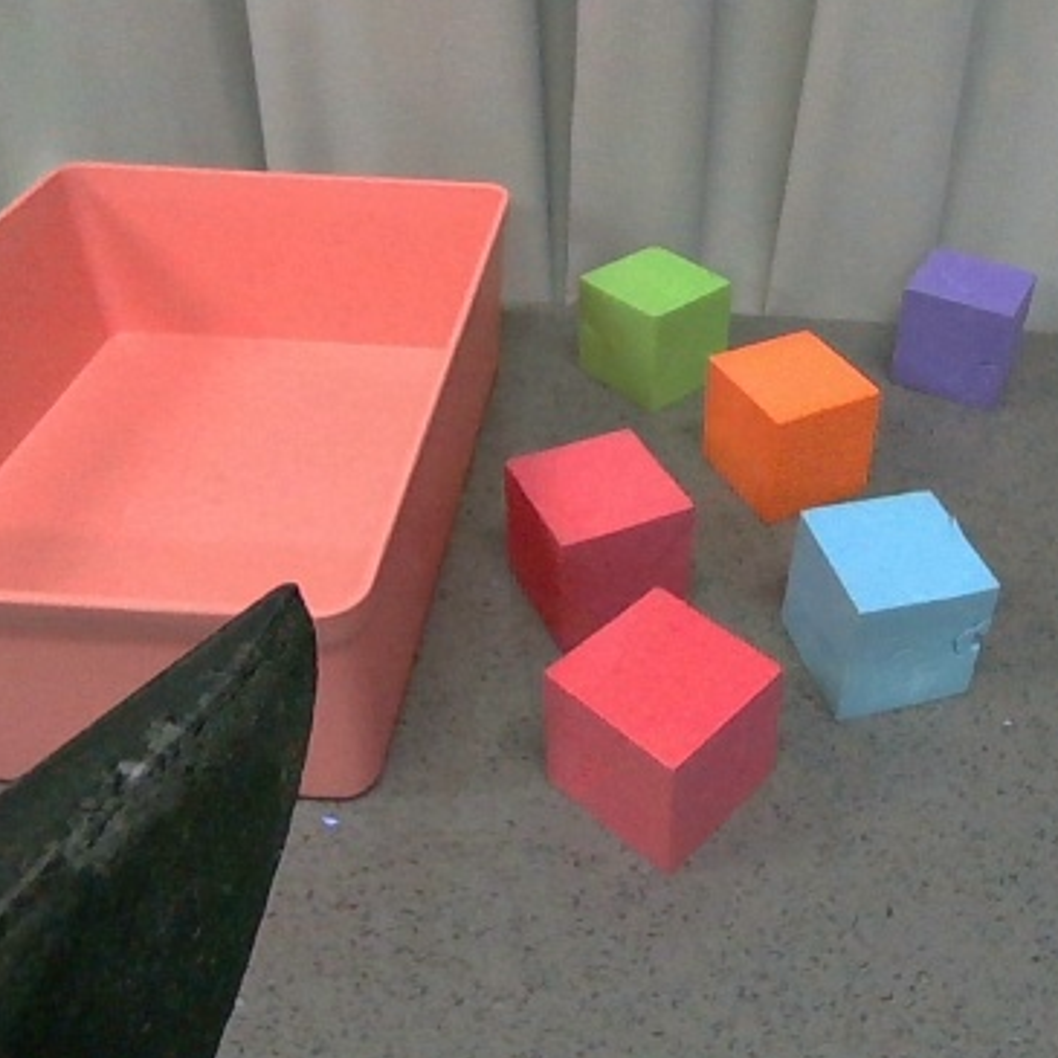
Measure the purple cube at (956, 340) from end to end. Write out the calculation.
Actual size ~ 7.9 cm
Endpoints: (943, 394), (977, 259)
Size in the image = sqrt((977 - 943)**2 + (394 - 259)**2) = 139 px
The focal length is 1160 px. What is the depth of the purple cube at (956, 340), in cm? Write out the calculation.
Distance from the camera = focal length * actual size / size in the image = 1160 * 7.9 / 139 = 65.9 cm
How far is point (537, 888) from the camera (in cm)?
38.6
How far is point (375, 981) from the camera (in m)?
0.356
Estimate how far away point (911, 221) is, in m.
0.693
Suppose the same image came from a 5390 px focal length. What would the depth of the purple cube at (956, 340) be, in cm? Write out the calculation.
Distance from the camera = focal length * actual size / size in the image = 5390 * 7.9 / 139 = 306.3 cm
